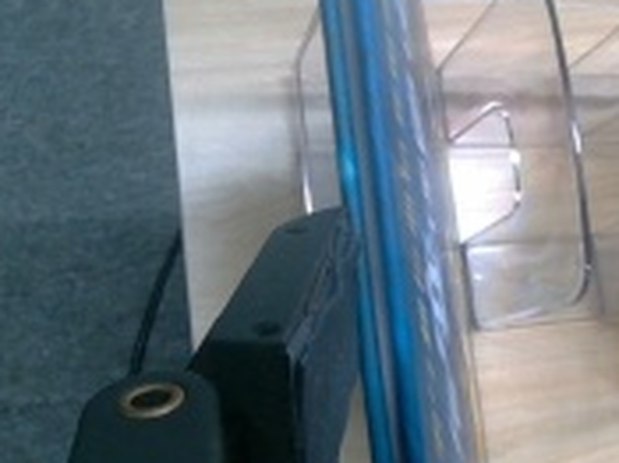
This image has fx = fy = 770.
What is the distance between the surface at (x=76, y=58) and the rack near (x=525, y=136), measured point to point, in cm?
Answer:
approximately 77.5 centimeters
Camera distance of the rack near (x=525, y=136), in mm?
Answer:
approximately 424 millimeters
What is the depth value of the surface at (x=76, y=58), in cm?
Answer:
approximately 105.7 centimeters
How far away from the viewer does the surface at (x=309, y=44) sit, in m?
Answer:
approximately 0.410 meters
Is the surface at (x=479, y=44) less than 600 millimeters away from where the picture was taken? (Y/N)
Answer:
Y
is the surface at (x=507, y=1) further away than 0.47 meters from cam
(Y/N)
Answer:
N
